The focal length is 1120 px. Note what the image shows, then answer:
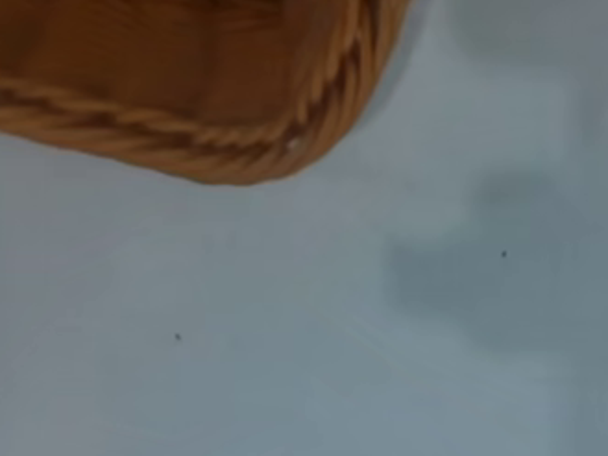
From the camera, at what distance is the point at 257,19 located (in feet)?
1.09

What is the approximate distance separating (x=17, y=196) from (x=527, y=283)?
16.4 centimetres

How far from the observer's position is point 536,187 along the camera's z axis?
13.84 inches

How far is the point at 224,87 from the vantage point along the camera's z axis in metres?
0.29

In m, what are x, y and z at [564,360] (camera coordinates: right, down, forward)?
(0.085, 0.043, 0.359)

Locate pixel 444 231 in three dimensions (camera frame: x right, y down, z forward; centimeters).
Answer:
(4.5, 0.1, 35.6)

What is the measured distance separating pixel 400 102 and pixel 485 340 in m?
0.08

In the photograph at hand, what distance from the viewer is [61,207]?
1.204 feet

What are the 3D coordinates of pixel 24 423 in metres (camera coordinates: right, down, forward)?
(-0.091, 0.065, 0.379)

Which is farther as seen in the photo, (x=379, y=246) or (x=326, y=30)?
(x=379, y=246)

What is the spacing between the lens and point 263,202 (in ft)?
1.18

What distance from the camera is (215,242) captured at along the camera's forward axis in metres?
0.36

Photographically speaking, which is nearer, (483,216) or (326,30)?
(326,30)

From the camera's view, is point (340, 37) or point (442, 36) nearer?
point (340, 37)

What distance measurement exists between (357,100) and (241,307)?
0.12 metres

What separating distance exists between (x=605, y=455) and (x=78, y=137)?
0.663 ft

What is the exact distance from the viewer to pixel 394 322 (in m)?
0.36

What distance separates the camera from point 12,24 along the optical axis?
0.30m

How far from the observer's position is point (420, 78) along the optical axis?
0.35m

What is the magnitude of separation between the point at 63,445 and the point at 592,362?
17.6cm

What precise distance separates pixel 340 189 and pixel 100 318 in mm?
89
